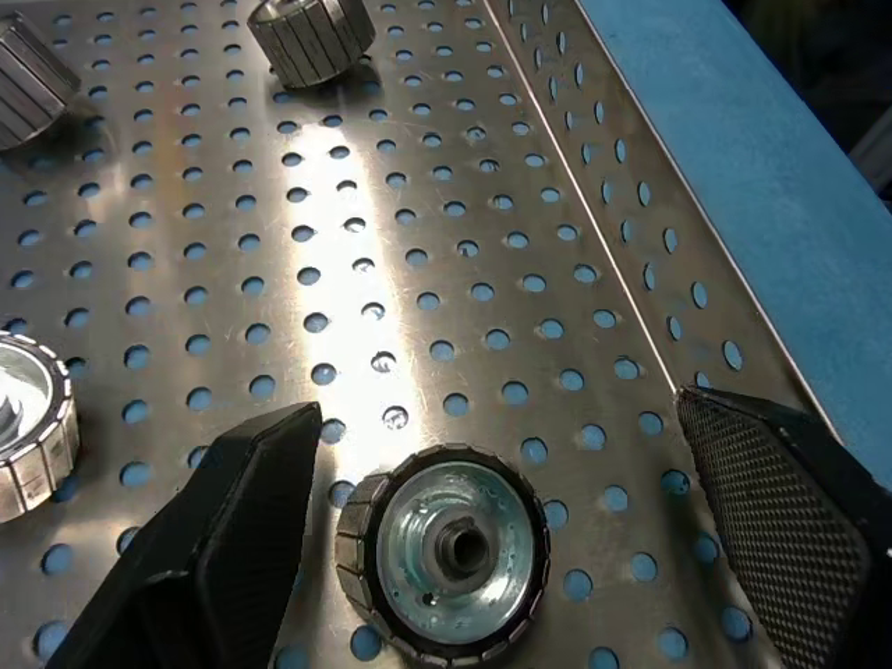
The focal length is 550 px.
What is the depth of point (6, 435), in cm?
9.9
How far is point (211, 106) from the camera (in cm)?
16.5
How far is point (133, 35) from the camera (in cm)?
18.0
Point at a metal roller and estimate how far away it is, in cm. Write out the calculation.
Location: (311, 41)
Endpoints: (259, 43), (370, 43)
Size in the image = 370 − 259 = 111 px
Real size ≈ 3.2 cm
Distance = focal length × real size / size in the image = 550 × 3.2 / 111 = 15.9 cm
